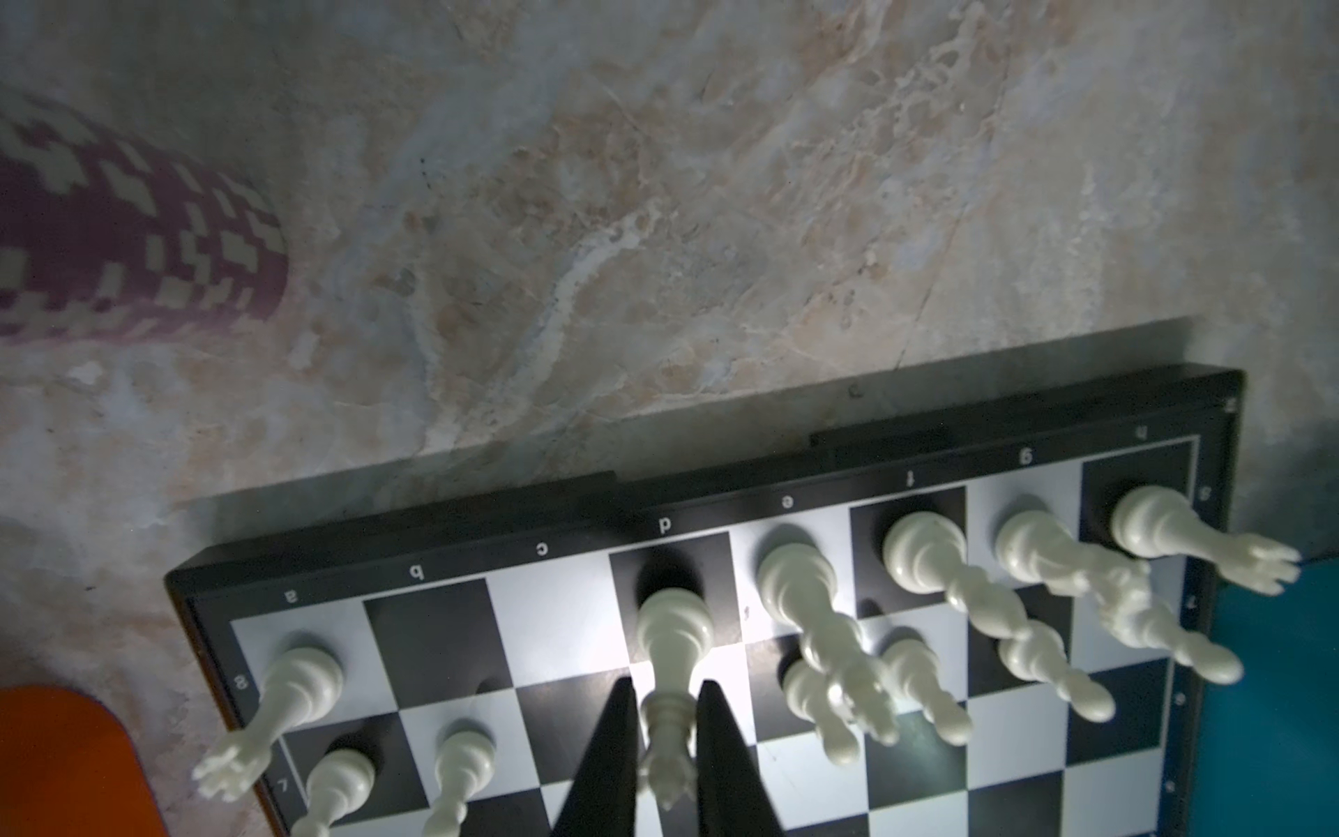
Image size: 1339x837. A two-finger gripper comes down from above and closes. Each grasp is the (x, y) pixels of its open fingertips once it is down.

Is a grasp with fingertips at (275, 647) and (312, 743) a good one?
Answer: Yes

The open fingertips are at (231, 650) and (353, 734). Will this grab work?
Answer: Yes

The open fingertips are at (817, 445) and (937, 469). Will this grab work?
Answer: No

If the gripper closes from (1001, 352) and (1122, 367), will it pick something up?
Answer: No

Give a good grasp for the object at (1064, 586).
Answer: [[1024, 491], [1048, 612]]

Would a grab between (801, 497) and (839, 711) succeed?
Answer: Yes

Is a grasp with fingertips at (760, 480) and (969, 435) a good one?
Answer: No

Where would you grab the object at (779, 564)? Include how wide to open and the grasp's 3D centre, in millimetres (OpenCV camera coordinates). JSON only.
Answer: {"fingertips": [[719, 635], [914, 591]], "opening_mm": 45, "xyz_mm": [36, 39, 107]}

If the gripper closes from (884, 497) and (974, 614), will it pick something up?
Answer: Yes

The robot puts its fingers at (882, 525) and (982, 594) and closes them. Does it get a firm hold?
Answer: Yes

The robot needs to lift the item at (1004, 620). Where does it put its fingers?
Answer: [[926, 609], [937, 499]]

